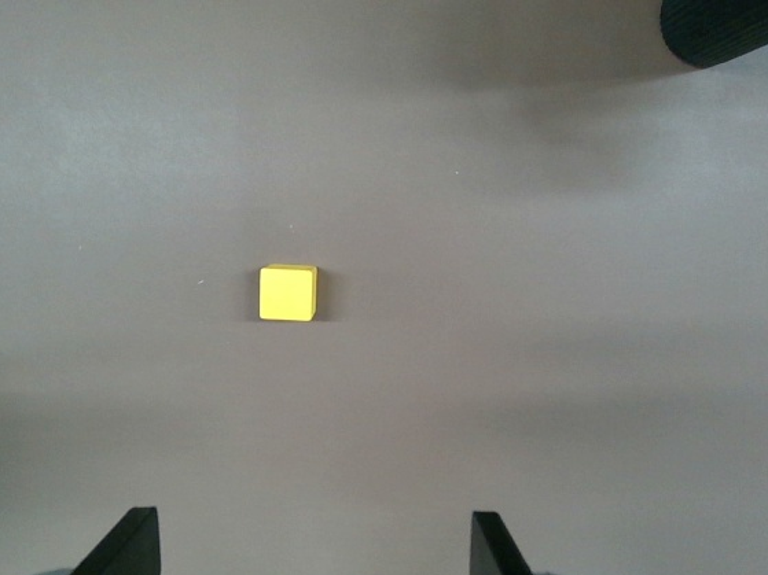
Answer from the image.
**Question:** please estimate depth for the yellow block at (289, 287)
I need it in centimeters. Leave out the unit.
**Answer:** 51.1

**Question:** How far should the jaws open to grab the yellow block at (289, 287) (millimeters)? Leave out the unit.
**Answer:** 54

